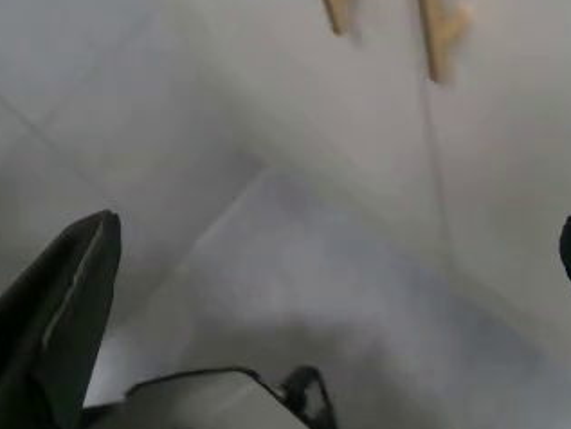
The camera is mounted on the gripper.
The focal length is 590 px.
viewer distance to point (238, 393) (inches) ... 25.4
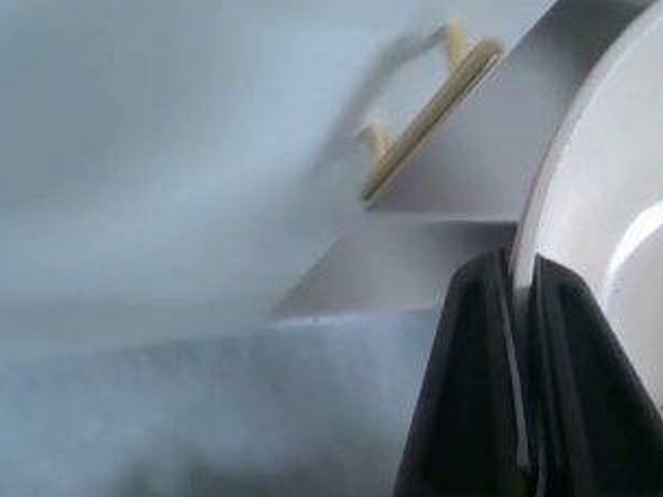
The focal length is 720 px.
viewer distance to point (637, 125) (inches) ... 5.6
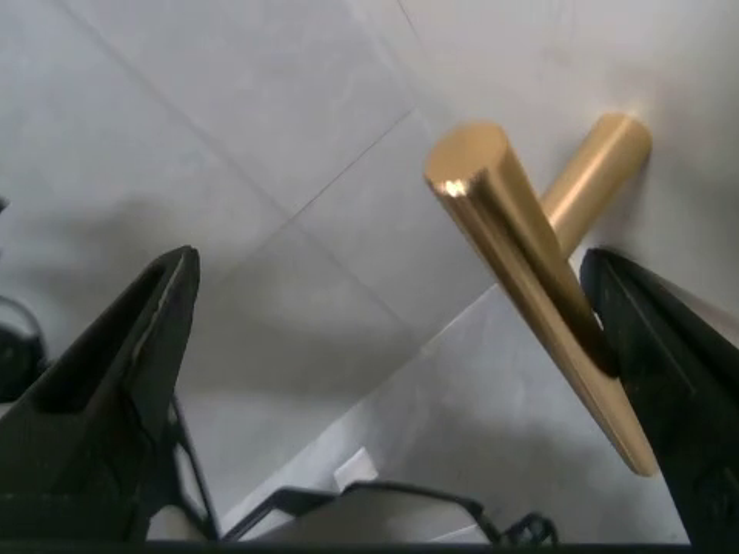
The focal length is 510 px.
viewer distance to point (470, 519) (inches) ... 19.4
